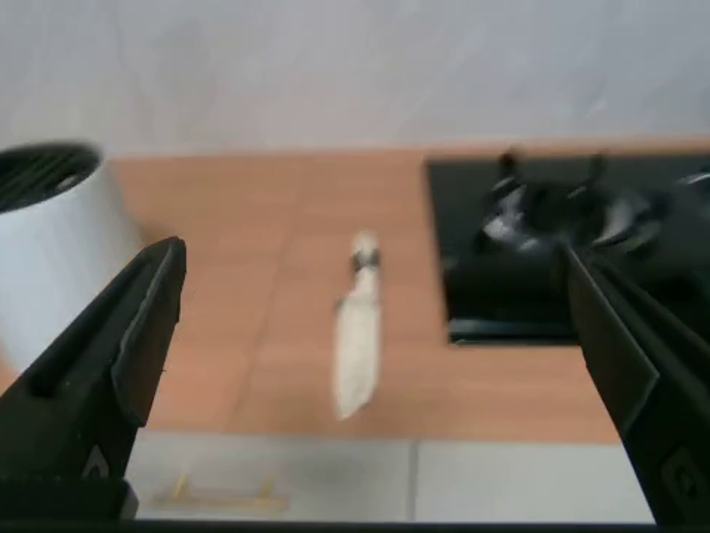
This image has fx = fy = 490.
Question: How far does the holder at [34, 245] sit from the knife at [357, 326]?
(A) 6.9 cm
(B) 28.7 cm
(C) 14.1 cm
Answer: (B)

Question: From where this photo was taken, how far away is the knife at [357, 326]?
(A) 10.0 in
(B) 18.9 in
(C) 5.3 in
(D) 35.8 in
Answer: (B)

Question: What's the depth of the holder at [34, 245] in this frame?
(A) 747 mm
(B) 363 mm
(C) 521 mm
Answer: (B)

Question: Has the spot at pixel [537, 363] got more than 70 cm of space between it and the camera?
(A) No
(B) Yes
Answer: (A)

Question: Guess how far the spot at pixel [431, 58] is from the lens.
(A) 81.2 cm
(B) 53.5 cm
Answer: (A)

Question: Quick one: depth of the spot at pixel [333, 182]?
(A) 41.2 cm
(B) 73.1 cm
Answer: (B)

